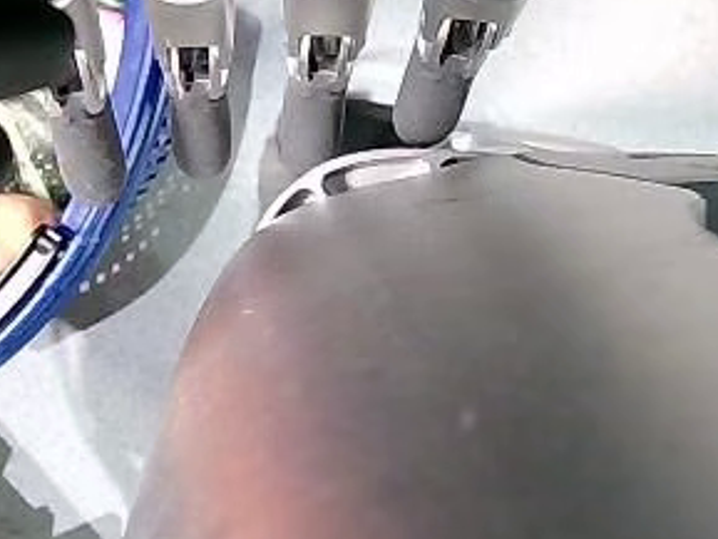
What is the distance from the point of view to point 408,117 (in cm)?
17.6

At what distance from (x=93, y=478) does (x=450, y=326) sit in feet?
2.28

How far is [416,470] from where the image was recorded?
9.9cm

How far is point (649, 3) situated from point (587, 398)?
697mm

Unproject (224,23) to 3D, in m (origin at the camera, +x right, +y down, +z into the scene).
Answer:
(-0.024, -0.044, 0.145)

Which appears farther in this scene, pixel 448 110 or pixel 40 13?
pixel 448 110

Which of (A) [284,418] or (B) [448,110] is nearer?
(A) [284,418]

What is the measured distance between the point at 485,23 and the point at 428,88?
22mm

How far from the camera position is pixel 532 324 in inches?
4.96

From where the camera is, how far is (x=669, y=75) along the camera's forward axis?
29.16 inches

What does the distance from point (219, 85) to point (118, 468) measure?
66.1cm

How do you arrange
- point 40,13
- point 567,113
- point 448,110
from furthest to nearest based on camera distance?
point 567,113 → point 448,110 → point 40,13

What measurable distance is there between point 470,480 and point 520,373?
2.3 cm

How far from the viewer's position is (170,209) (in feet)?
2.31

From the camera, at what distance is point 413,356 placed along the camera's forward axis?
0.12m

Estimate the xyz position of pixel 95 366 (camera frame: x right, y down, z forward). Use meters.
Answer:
(-0.251, 0.091, 0.722)

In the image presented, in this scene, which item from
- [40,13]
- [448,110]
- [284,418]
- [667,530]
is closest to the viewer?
[40,13]

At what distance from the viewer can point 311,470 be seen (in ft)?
0.34

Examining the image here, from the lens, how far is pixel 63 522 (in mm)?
738

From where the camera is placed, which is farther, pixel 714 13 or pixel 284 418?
pixel 714 13

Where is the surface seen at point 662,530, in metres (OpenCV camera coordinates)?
(0.032, 0.028, 0.087)

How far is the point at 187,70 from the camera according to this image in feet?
0.48

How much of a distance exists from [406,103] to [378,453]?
9.1 centimetres
